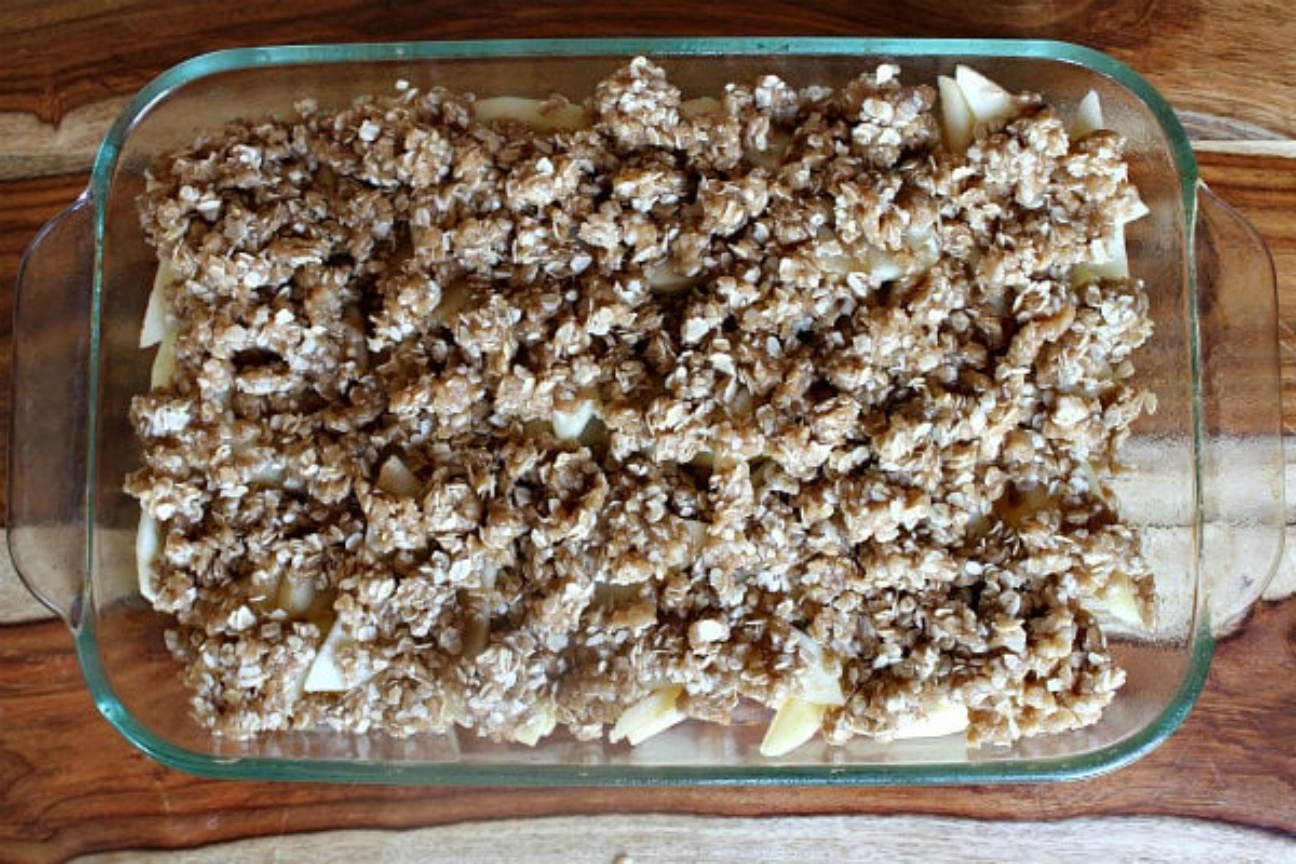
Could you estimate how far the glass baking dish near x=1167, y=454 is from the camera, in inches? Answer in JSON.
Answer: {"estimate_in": 24.5}
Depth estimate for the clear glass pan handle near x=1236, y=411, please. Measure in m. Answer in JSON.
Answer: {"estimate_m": 0.637}
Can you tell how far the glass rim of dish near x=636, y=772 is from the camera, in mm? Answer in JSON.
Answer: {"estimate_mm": 614}
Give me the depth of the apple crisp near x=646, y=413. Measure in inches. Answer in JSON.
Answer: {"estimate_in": 23.1}
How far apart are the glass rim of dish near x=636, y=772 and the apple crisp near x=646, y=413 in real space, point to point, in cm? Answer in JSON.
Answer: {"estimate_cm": 11.2}
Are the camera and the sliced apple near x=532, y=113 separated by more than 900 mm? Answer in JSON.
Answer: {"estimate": false}
